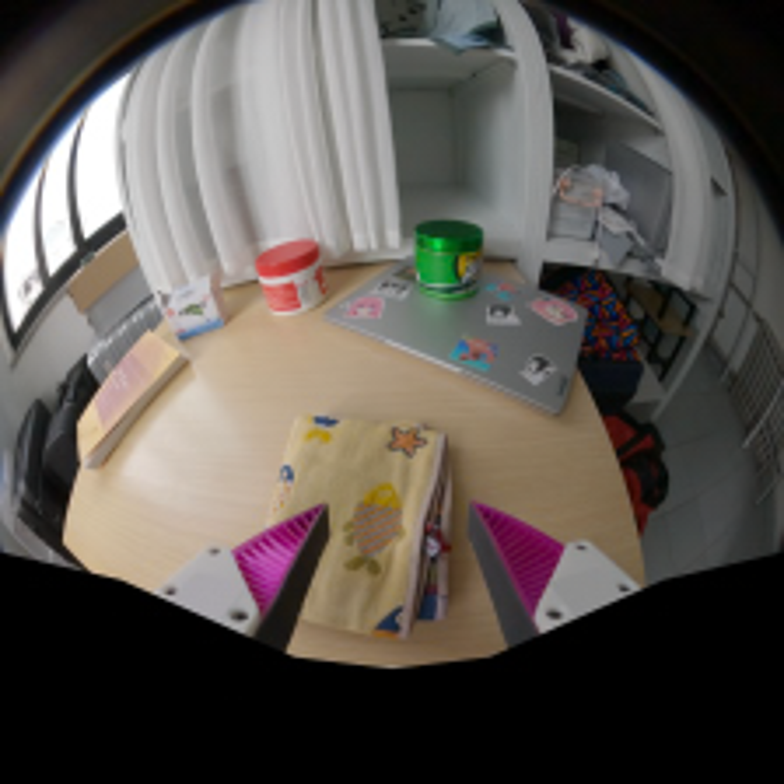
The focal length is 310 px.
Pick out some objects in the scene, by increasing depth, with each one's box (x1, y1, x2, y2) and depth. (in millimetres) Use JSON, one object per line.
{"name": "yellow folded cloth", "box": [266, 416, 452, 637], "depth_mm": 217}
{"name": "gray laptop", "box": [326, 259, 588, 413], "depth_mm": 326}
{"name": "green jar", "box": [416, 220, 483, 301], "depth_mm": 341}
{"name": "white jar with red lid", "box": [256, 242, 326, 315], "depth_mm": 381}
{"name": "small white box", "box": [158, 273, 228, 340], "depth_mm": 400}
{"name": "red bag", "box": [602, 413, 668, 536], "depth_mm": 836}

